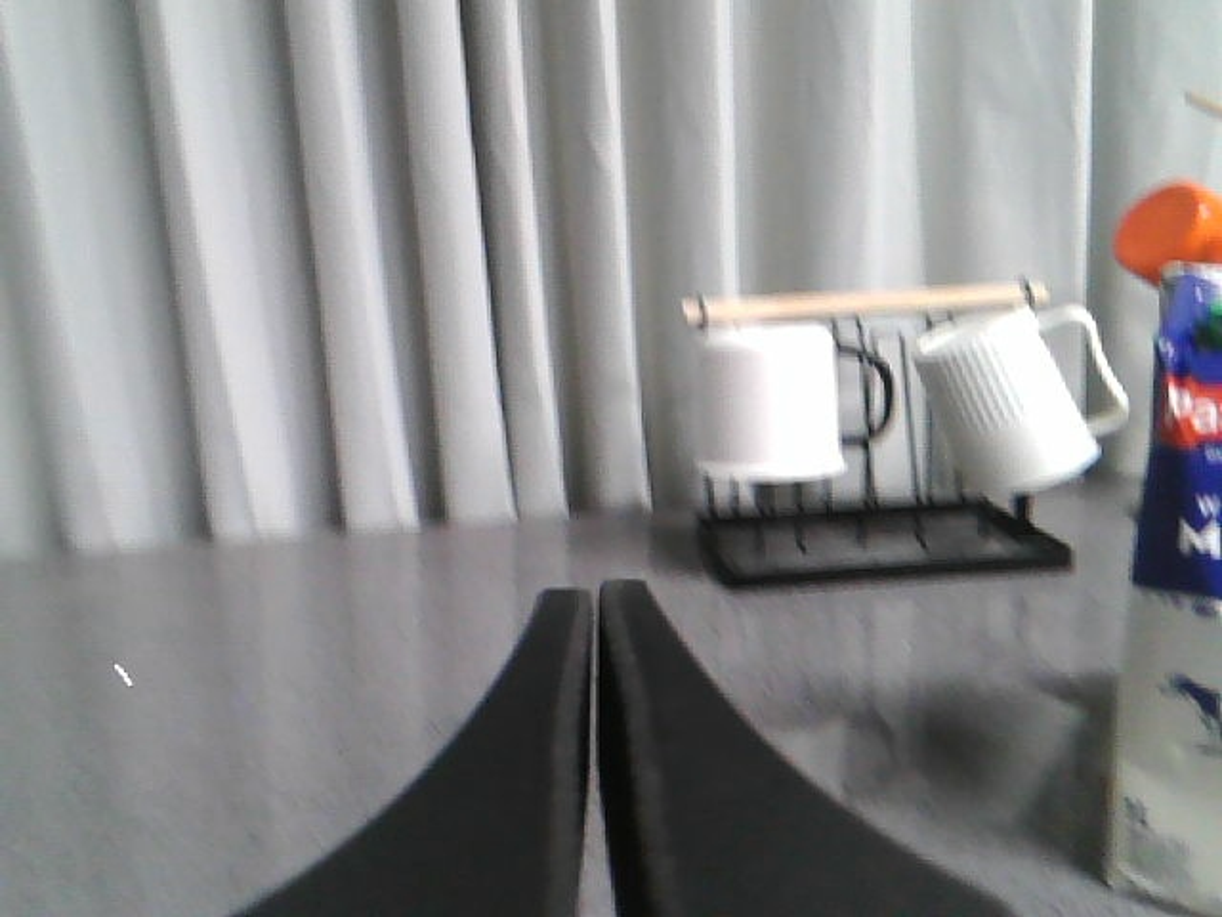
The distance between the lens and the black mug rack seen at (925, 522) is 706 millimetres.
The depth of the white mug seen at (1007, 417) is 581 millimetres.
